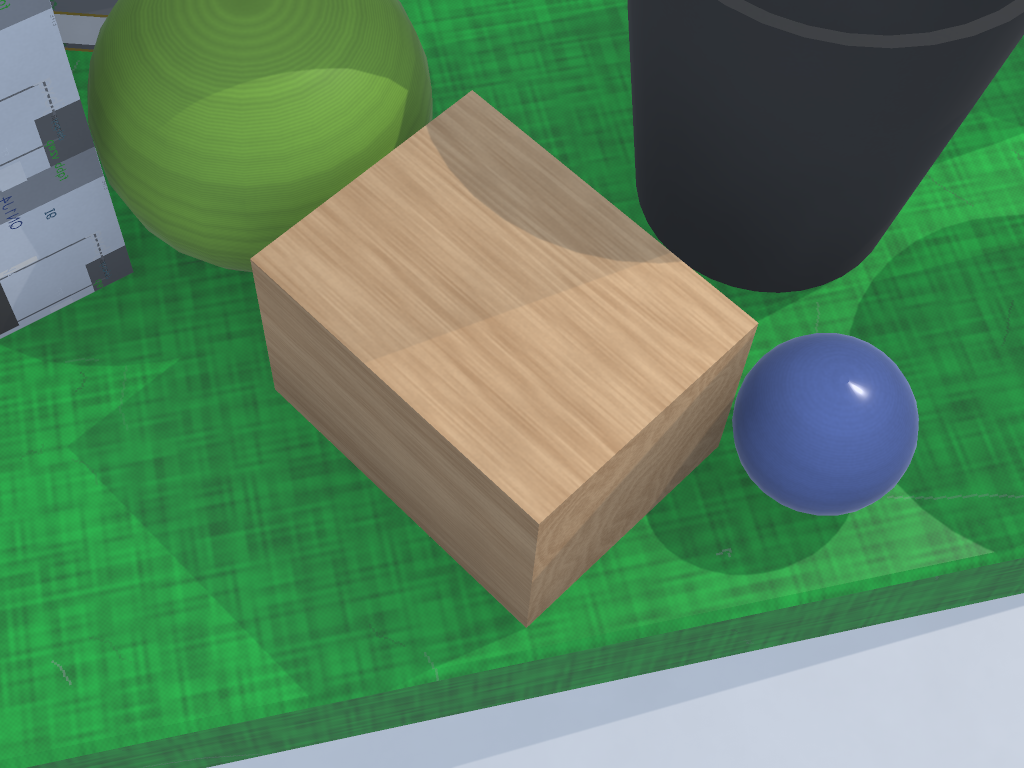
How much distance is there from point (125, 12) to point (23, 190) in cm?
4.4

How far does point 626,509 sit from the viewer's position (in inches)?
13.61

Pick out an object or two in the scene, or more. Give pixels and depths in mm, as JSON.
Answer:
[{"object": "block", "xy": [500, 351], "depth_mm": 319}]

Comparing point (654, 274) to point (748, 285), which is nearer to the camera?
point (654, 274)

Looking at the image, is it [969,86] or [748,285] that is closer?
[969,86]

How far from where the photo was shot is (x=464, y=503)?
326mm

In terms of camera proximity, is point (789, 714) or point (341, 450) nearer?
point (341, 450)

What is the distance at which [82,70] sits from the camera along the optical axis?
0.42 m

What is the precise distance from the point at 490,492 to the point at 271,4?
0.11 meters

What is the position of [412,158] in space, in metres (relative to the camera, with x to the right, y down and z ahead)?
(-0.021, -0.047, 0.341)

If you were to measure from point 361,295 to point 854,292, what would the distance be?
5.24 inches

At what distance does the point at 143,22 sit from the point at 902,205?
17.5 cm

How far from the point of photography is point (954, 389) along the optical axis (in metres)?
0.38

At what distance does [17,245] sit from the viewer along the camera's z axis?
0.36m

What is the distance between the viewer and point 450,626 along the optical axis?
1.144 ft

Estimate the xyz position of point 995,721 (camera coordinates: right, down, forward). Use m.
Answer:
(0.370, 0.258, 1.241)

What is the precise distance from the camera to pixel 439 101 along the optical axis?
0.42 metres

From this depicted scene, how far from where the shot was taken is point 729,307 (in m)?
0.33
